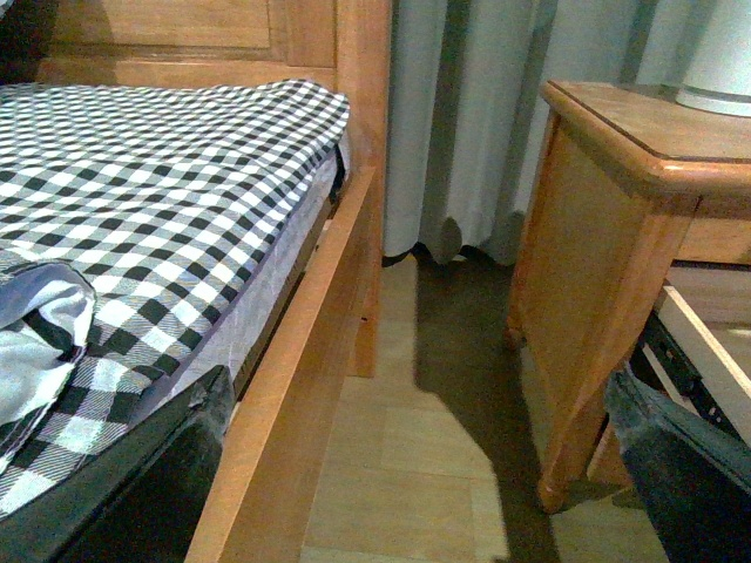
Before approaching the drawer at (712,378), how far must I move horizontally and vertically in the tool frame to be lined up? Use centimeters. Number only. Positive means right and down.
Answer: (24.2, 16.0)
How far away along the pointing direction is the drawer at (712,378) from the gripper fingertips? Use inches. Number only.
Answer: 7.3
